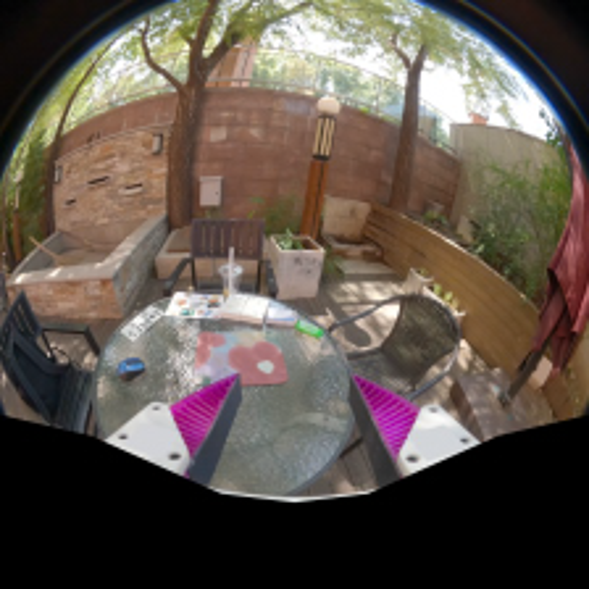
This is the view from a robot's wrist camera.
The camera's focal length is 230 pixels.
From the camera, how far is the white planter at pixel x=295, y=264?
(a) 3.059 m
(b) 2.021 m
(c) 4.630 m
(b) 2.021 m
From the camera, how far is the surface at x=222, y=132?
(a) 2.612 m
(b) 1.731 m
(a) 2.612 m
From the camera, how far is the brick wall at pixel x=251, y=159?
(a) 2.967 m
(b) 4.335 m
(a) 2.967 m
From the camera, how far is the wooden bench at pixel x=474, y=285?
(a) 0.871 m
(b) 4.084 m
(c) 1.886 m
(c) 1.886 m
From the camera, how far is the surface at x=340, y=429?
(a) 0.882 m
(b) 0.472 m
(b) 0.472 m
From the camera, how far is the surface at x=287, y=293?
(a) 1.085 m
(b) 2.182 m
(b) 2.182 m
